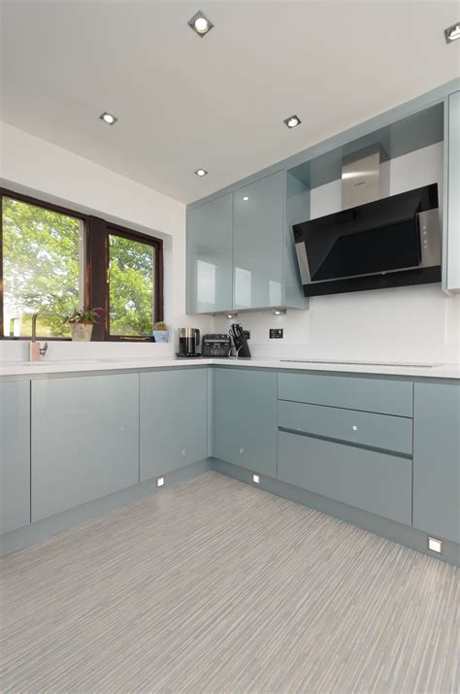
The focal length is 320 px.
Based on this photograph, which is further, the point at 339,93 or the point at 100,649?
the point at 339,93

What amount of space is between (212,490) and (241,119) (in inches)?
95.2

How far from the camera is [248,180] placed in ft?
8.48

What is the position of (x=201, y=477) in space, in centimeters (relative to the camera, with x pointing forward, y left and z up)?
(247, 22, -101)

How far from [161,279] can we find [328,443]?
2151mm

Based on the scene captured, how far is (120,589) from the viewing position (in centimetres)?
132

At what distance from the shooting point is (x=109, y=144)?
215 cm

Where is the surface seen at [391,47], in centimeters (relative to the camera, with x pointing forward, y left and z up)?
(146, -74, 138)

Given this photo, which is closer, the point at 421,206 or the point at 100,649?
the point at 100,649

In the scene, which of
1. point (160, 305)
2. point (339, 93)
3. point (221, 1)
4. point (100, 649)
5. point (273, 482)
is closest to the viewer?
point (100, 649)

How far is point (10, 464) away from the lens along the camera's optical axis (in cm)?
151

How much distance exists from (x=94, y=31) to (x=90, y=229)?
134 centimetres

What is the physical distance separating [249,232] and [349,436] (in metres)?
1.72

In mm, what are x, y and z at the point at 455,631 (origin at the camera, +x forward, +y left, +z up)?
(1119, -793, -1000)

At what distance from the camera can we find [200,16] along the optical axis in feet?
4.33

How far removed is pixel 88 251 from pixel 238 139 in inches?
54.9

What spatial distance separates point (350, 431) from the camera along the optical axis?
176cm

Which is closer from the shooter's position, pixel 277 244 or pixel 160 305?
pixel 277 244

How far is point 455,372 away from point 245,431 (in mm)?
1340

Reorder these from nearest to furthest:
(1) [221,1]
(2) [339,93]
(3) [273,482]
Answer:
(1) [221,1], (2) [339,93], (3) [273,482]

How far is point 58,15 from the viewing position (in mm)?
1314

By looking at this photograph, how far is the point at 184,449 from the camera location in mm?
2340

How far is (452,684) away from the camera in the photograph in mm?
946
